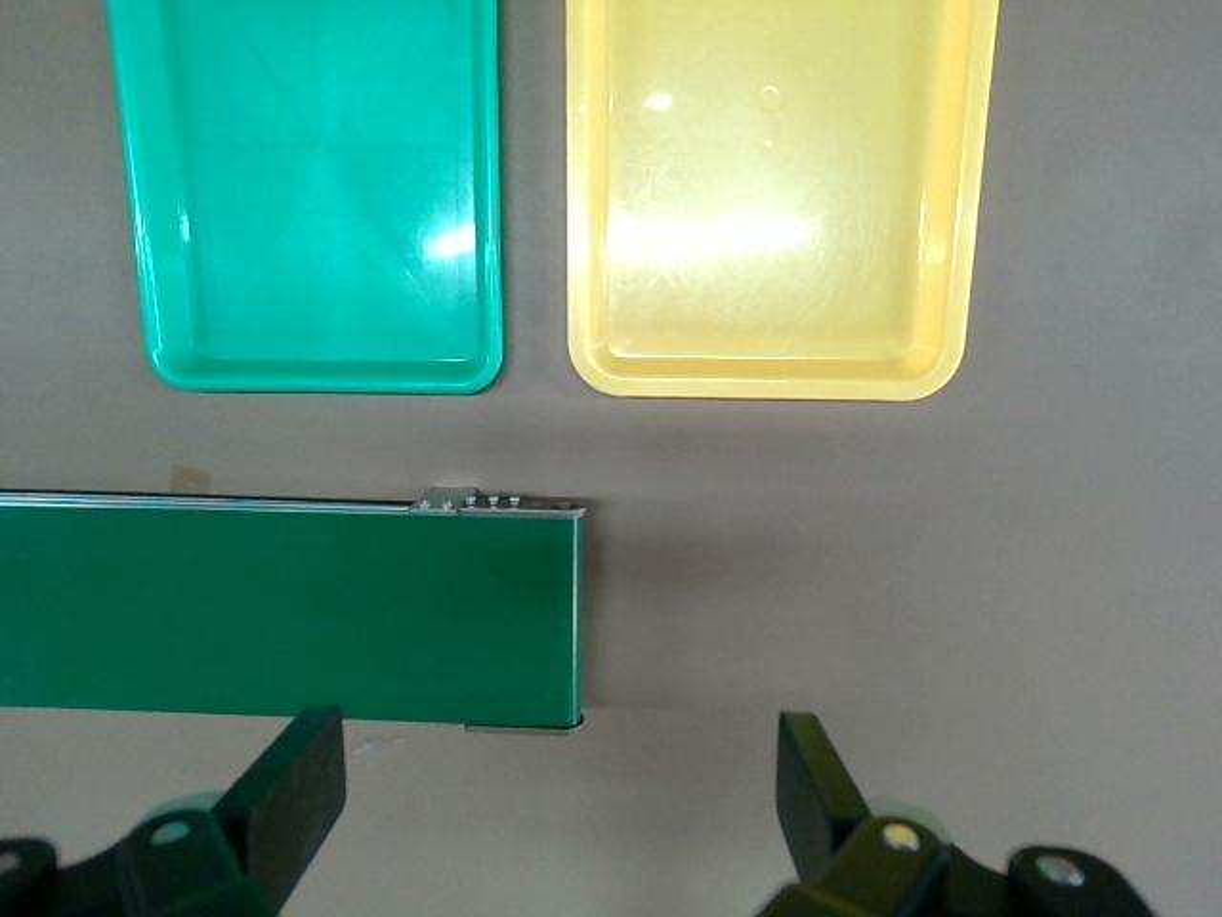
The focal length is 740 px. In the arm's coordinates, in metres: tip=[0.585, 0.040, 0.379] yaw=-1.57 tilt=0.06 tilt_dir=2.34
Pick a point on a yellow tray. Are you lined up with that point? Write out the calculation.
Yellow tray: pixel (779, 193)
Spot straight below the gripper: (620, 459)
Offset right in the image ≈ 0.111 m
Offset up in the image ≈ 0.183 m
Image right, in the arm's axes = (cos(yaw), sin(yaw)) = (cos(-1.57), sin(-1.57)) = (0.001, -1.000)
Image up, in the arm's axes = (-sin(yaw), cos(yaw)) = (1.000, 0.001)
Move = offset right × image right + offset up × image up = 0.111 × (0.001, -1.000) + 0.183 × (1.000, 0.001) = (0.183, -0.111) m
Goal = tip + move = (0.585, 0.040) + (0.183, -0.111) = (0.768, -0.071) m
Distance to move = √(0.183² + (-0.111)²) = 0.214 m
Lined up (within 0.02 m)? 0.214 ≥ 0.02, so no
